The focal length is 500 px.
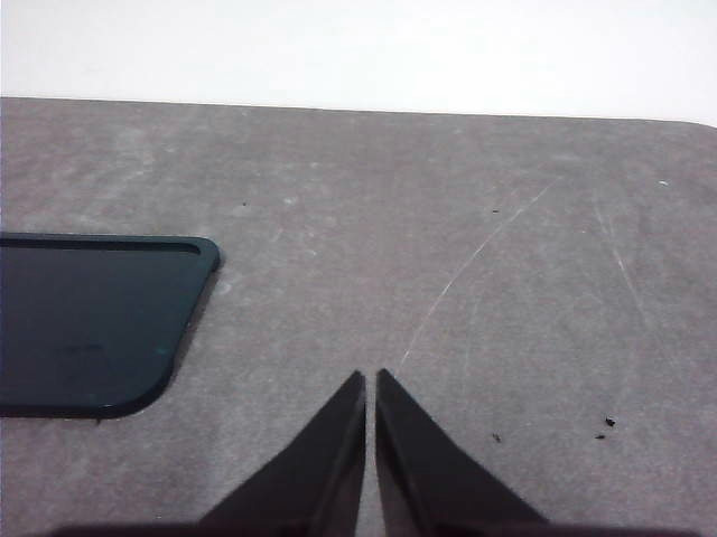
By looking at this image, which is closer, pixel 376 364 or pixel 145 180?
pixel 376 364

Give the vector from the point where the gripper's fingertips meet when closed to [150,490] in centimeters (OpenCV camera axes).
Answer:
(-9.4, 6.7, 9.6)

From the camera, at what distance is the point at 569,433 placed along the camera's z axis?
0.255 metres

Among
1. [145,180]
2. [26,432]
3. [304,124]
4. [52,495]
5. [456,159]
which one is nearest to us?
[52,495]

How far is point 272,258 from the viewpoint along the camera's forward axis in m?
0.376

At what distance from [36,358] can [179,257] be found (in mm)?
113

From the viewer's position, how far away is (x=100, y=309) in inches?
12.31

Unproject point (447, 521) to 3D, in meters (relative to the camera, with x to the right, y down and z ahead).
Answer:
(0.010, 0.033, 0.066)

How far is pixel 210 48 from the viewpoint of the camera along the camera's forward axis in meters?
0.632

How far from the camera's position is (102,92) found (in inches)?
25.92

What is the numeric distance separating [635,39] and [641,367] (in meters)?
0.516

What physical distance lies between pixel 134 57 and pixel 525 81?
19.66 inches

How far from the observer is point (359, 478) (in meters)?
0.106

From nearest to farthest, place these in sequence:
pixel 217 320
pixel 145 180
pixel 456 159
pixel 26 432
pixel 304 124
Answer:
pixel 26 432
pixel 217 320
pixel 145 180
pixel 456 159
pixel 304 124

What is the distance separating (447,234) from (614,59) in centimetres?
41.5

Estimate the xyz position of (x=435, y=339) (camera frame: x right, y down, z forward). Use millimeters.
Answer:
(42, 45, 309)

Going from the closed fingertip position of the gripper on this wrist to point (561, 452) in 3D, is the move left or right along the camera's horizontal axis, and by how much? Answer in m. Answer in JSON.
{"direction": "right", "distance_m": 0.093}

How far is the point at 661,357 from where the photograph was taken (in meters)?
0.305

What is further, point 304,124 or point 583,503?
point 304,124

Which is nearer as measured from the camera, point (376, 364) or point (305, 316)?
point (376, 364)

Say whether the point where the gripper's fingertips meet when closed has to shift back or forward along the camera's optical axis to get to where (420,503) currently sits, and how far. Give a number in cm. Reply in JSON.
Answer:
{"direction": "back", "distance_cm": 5.3}

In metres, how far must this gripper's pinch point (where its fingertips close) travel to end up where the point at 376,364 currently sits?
0.168

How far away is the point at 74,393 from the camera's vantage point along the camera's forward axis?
0.256m

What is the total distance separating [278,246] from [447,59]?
1.297 ft

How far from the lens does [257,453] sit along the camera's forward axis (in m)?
0.237

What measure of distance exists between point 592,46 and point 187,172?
51.6 centimetres

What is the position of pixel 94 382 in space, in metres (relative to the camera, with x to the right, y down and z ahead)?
(-0.142, 0.060, 0.264)
